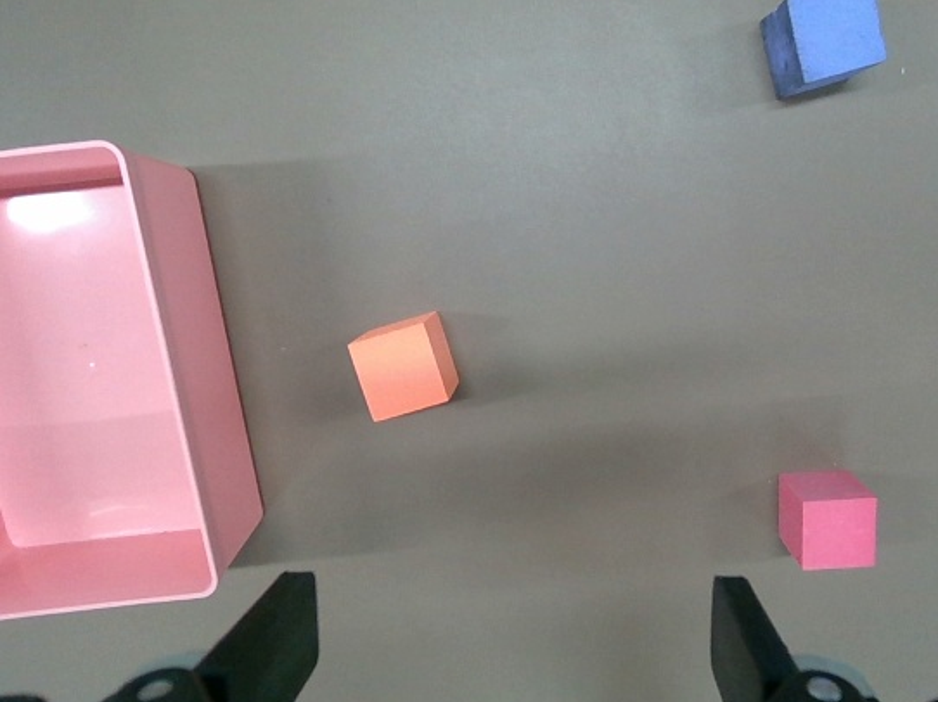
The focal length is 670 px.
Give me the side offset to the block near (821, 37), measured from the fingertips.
right by 19.0 centimetres
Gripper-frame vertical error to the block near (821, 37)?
up by 24.2 centimetres
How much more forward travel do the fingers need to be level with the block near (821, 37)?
31.6 centimetres
